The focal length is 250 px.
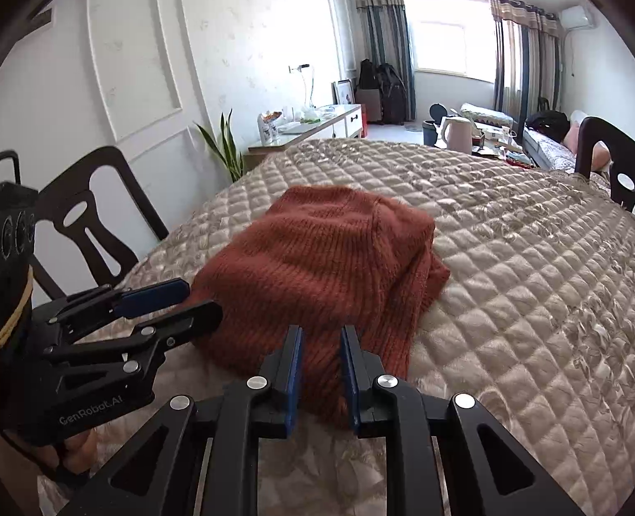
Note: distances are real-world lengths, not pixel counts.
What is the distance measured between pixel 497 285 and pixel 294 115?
236.4cm

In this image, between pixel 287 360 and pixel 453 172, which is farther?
pixel 453 172

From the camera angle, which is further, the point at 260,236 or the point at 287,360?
the point at 260,236

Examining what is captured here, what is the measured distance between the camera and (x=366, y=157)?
0.409 metres

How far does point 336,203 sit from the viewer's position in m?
0.248

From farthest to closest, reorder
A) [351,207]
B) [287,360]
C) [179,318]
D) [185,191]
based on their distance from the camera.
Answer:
[185,191] → [351,207] → [179,318] → [287,360]

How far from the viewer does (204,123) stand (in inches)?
52.82

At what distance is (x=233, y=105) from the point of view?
150.3 centimetres

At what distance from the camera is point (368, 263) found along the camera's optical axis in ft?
0.515

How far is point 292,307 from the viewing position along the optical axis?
0.451ft

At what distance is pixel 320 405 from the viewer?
0.351 feet

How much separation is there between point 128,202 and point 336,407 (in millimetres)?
1428

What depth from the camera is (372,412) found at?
66 mm

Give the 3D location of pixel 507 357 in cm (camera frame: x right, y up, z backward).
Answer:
(13.5, -6.9, -13.2)

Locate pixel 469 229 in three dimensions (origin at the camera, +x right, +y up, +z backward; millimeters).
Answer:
(163, 32, -238)

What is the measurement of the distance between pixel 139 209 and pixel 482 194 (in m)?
0.767

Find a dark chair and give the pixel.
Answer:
(94,216)

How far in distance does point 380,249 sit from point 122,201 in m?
1.386
